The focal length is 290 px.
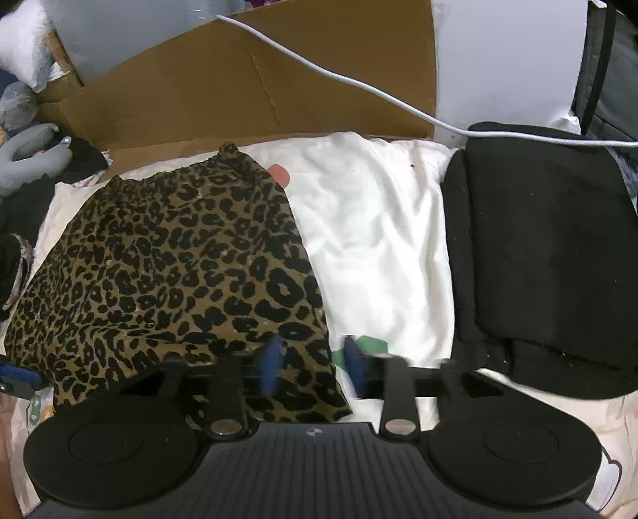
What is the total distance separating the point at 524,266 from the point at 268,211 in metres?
0.239

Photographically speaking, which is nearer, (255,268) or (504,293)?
(504,293)

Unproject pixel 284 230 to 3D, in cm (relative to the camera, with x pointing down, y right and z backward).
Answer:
(-3.3, -2.9, -27.0)

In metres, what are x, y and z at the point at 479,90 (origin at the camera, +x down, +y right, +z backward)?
(-0.213, 0.199, -0.270)

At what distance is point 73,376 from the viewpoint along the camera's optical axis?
225 millimetres

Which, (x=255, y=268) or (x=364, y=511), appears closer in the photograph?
(x=364, y=511)

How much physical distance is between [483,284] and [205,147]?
0.476 m

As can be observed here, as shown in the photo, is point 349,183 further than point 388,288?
Yes

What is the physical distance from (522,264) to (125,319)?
37.5cm

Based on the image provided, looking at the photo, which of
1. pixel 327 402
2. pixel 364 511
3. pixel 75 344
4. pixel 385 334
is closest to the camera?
pixel 364 511

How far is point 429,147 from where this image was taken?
12.25 inches

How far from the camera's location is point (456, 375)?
0.079 m

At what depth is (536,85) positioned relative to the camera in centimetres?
23.4

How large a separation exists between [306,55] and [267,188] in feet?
0.590

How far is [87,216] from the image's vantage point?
1.227ft

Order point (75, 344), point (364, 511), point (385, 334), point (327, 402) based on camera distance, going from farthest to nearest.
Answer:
point (75, 344) → point (385, 334) → point (327, 402) → point (364, 511)

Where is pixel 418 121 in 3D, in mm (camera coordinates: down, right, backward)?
(-186, 132, -328)

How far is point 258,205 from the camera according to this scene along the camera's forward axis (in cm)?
30.3

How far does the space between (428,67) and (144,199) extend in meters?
0.398

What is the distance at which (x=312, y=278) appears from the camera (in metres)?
0.237

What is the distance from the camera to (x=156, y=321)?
0.254m

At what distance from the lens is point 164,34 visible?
0.353 meters

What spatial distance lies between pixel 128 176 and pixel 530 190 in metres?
0.612
